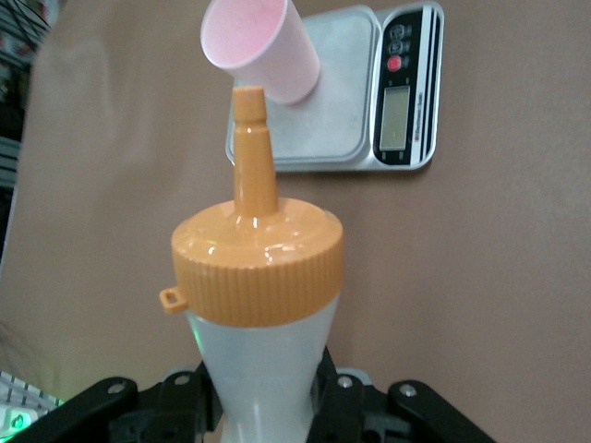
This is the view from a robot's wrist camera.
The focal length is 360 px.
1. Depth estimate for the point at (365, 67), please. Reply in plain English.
That's 31cm.
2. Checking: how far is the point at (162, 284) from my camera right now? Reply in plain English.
Estimated at 43cm.
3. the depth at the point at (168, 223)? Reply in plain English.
About 44cm.
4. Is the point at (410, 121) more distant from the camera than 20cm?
yes
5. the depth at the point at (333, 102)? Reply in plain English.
Roughly 32cm.
